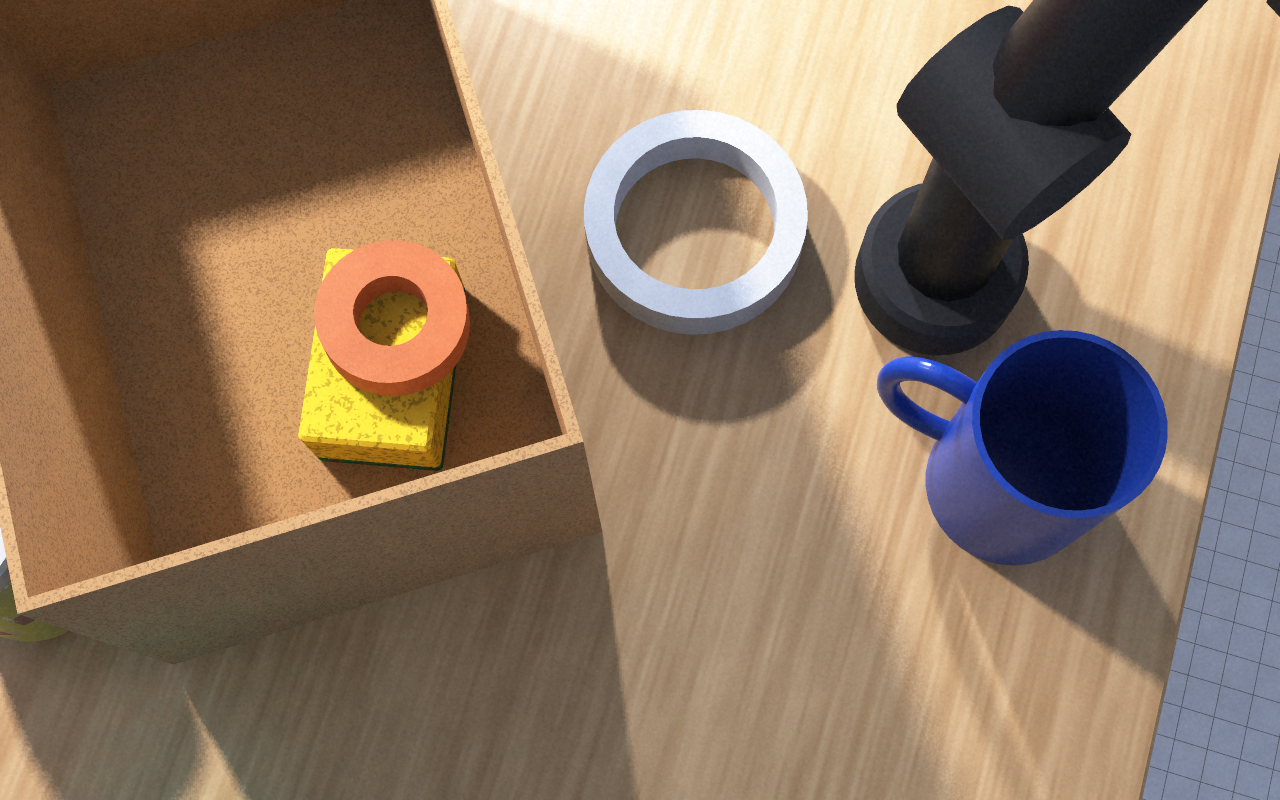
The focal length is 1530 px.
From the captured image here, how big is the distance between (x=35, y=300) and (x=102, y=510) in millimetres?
90

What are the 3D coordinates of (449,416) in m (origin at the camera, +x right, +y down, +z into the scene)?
(-0.088, 0.008, 0.705)

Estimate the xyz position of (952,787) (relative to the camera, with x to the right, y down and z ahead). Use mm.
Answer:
(135, 168, 662)

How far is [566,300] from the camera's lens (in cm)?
72.4

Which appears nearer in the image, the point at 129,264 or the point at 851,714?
the point at 851,714

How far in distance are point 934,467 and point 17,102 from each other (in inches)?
17.41

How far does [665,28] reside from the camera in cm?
76.2

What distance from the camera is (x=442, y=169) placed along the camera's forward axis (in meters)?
0.740

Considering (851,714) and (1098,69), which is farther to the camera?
(851,714)

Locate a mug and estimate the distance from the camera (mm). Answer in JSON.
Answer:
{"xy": [1041, 439], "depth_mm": 698}

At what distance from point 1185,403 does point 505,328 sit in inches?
12.49

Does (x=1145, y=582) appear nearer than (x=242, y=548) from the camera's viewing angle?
No

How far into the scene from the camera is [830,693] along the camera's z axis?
673 millimetres

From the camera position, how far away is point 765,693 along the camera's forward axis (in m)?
0.674

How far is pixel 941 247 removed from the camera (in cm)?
63.2

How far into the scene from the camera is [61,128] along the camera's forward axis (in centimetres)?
74.9

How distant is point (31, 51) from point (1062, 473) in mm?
521

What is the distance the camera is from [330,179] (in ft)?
2.425
